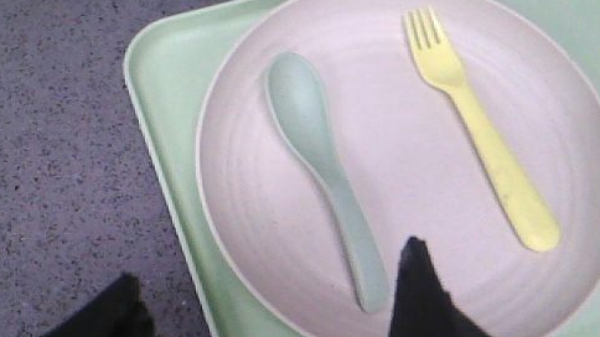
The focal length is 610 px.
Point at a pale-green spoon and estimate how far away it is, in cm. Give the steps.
Pixel: (324, 170)
Endpoints: (282, 55), (368, 312)
Apparent size = √((368 − 282)² + (312 − 55)²) = 271 px
True size ≈ 15.4 cm
Depth = focal length × true size / apparent size = 610 × 15.4 / 271 = 34.7 cm
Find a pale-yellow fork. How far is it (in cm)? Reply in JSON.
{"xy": [485, 153], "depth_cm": 34.8}
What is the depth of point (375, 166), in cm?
34.9
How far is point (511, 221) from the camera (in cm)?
34.3
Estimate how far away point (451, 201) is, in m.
0.345
